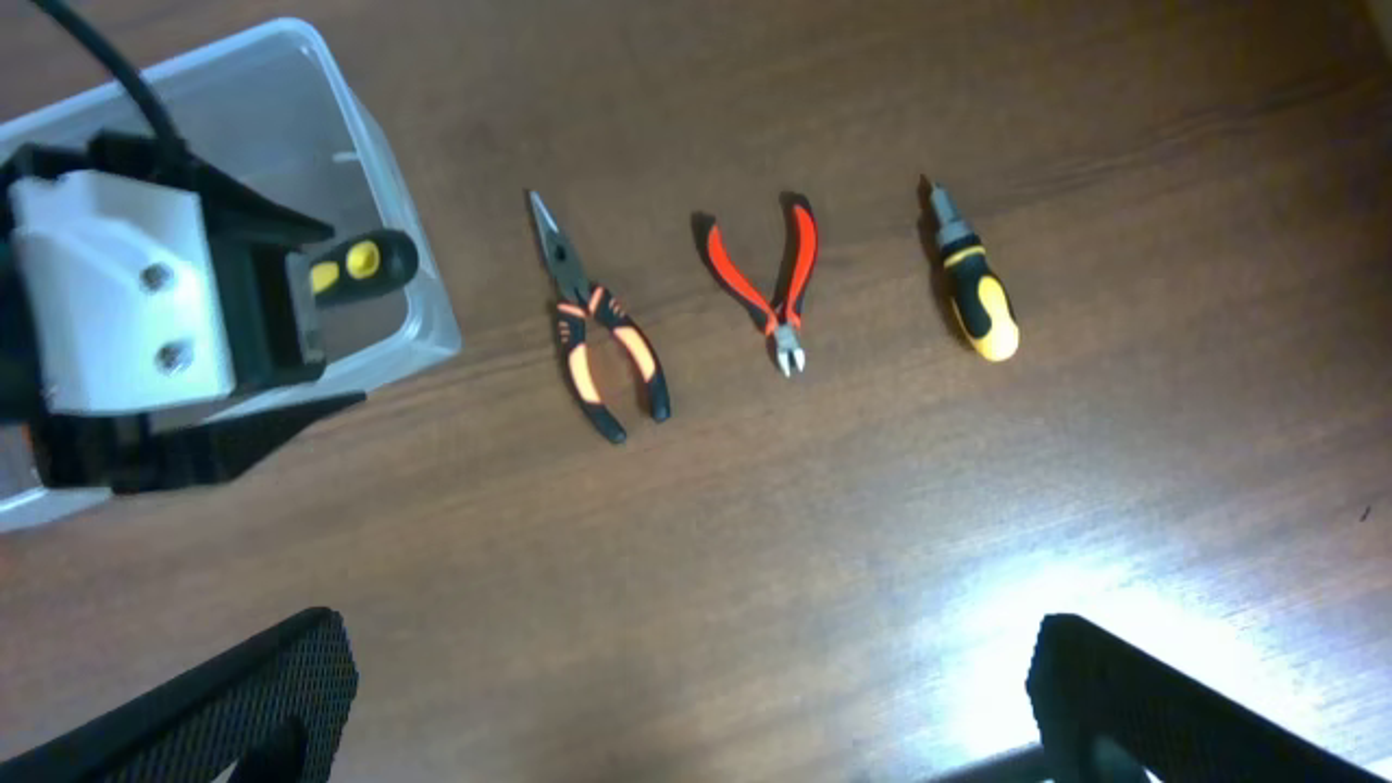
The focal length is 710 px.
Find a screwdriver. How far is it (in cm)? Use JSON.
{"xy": [984, 307], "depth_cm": 41.7}
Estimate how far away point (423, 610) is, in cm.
42.8
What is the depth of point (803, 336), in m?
0.443
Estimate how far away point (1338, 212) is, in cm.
44.7
